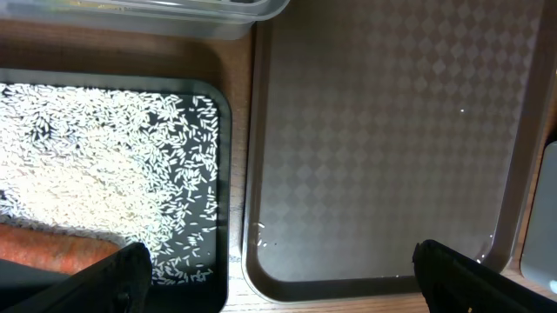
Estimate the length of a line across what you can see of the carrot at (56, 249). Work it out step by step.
True size ≈ 2.6 cm
Opposite edges: (53, 271), (59, 234)
Apparent size = √((59 - 53)² + (271 - 234)²) = 37 px
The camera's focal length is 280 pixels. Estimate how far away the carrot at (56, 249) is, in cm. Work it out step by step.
Distance from the camera = focal length × true size / apparent size = 280 × 2.6 / 37 = 19.7 cm
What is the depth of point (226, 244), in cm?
25.0
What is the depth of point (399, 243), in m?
0.293
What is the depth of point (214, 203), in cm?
24.5
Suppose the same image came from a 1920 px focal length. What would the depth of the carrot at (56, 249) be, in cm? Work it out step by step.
Distance from the camera = focal length × true size / apparent size = 1920 × 2.6 / 37 = 134.9 cm
